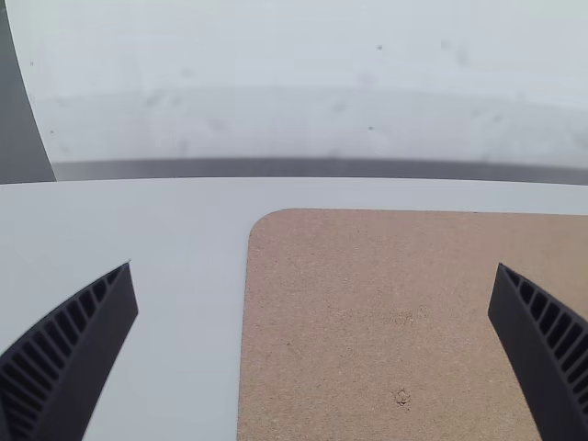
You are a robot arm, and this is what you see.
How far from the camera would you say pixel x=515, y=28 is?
0.626 m

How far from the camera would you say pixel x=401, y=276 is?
0.429 m

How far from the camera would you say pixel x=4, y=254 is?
0.421 m

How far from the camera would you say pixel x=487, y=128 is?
0.768 m

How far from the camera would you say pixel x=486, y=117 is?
0.753 m

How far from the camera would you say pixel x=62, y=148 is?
0.769 m

